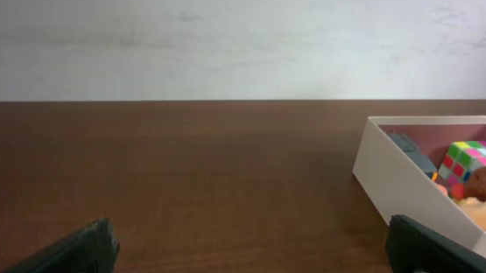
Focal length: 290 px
**Question:** fingertips—the puzzle cube at (472, 155) distance? Round it.
**Answer:** 40 cm

